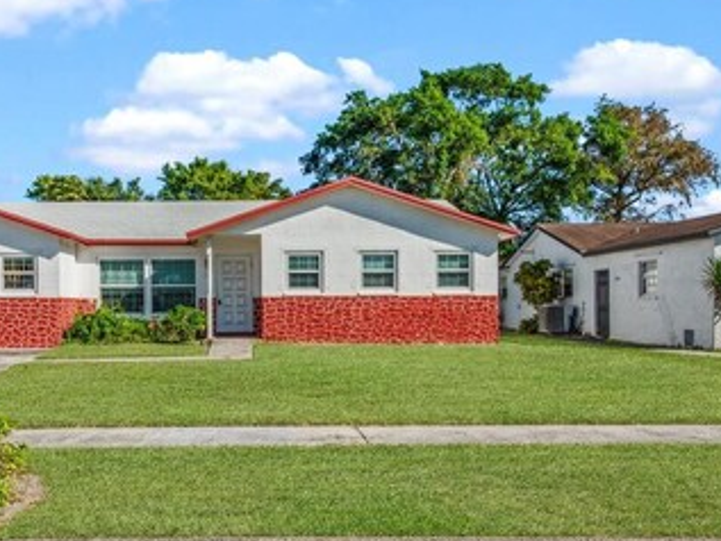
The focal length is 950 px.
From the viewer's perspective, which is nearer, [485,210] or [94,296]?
[94,296]

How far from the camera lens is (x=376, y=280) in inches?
1014

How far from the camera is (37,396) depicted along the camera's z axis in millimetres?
13215

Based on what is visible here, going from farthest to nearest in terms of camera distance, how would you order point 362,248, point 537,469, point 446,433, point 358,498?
point 362,248 > point 446,433 > point 537,469 > point 358,498

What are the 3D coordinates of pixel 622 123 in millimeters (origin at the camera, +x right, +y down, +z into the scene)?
(12844, -7252, 49513)

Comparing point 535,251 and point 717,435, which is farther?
point 535,251

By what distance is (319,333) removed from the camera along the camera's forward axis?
25376 millimetres

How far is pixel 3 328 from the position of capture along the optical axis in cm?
2394

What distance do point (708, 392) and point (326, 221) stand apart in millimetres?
12795

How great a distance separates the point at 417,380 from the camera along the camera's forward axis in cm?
1568

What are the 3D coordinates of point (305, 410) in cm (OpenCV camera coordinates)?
(-70, 179, 1206)

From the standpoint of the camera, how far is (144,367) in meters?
17.7

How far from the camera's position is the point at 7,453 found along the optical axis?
7.10 meters

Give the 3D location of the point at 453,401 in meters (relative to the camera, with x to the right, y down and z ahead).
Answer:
(1.24, 1.78, 13.06)

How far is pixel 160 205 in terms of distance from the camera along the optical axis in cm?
3096

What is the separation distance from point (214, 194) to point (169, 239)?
24.7 m

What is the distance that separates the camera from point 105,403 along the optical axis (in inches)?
493

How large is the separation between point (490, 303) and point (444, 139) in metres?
17.7

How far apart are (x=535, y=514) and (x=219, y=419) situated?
5.27m

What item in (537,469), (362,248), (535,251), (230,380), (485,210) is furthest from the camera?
(485,210)

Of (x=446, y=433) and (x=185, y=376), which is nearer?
(x=446, y=433)

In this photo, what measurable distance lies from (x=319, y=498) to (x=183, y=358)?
42.9ft

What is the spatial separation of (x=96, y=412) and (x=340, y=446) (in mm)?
3760
